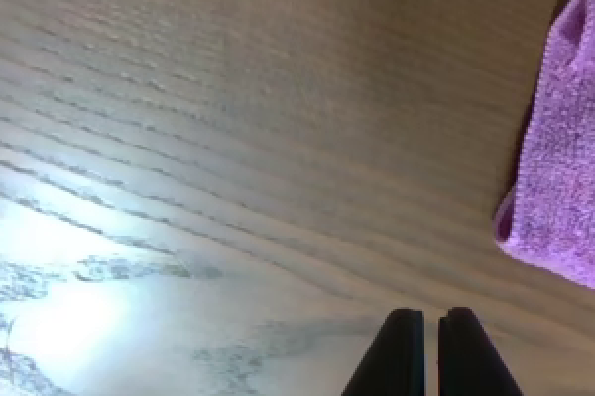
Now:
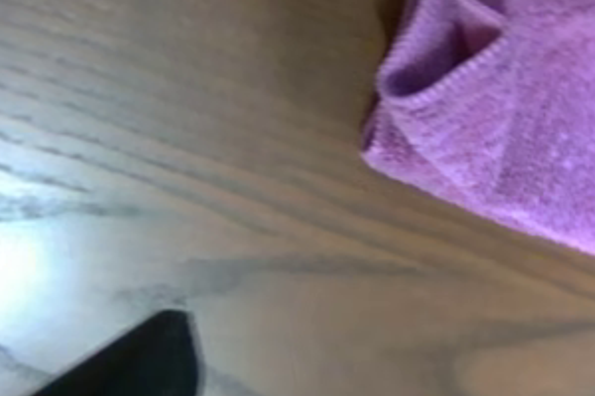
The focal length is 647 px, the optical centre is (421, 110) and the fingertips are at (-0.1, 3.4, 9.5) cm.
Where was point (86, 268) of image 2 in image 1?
[168, 328]
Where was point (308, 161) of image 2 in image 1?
[384, 225]
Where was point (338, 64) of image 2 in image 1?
[414, 130]
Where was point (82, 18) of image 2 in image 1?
[172, 88]
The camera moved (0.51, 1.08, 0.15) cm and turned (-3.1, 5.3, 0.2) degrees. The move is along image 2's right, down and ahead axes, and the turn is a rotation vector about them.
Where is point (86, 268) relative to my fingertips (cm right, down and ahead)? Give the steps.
Match in image 1: (168, 328)
Lens distortion: small
Without the rotation = (168, 328) rotated by (3.1, -5.3, -0.2) degrees = (102, 299)
Shift in y = 299 - 268 = 31 px
Pixels from centre = 299 - 110 = 189 px
Depth = (focal length * move down - pixels from centre * move ahead) / shift = (647 * 1.08 - 189 * 0.15) / 31 = (698.76 - 28.35) / 31 = 670.41 / 31 = 21.6 cm
Right of the camera = (x - centre x) * depth / focal length = (86 - 421) * 21.6 / 647 = -11.2 cm
Down from the camera = (y - centre y) * depth / focal length = (268 - 110) * 21.6 / 647 = 5.3 cm
From the fingertips = (right, down, depth) - fingertips = (-11.2, 5.3, 21.6) - (-0.1, 3.4, 9.5) = (-11.1, 1.9, 12.1) cm
Between the fingers? no
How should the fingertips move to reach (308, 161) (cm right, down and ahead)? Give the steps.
Match in image 1: (384, 225)
Lens distortion: small
Without the rotation = (384, 225) rotated by (3.1, -5.3, -0.2) degrees = (324, 190)
Shift in y = 190 - 161 = 29 px
Pixels from centre = 190 - 110 = 80 px
Depth = (focal length * move down - pixels from centre * move ahead) / shift = (647 * 1.08 - 80 * 0.15) / 29 = (698.76 - 12) / 29 = 686.76 / 29 = 23.7 cm
Right of the camera = (x - centre x) * depth / focal length = (308 - 421) * 23.7 / 647 = -4.1 cm
Down from the camera = (y - centre y) * depth / focal length = (161 - 110) * 23.7 / 647 = 1.9 cm
From the fingertips = (right, down, depth) - fingertips = (-4.1, 1.9, 23.7) - (-0.1, 3.4, 9.5) = (-4.0, -1.5, 14.2) cm
Between the fingers? no
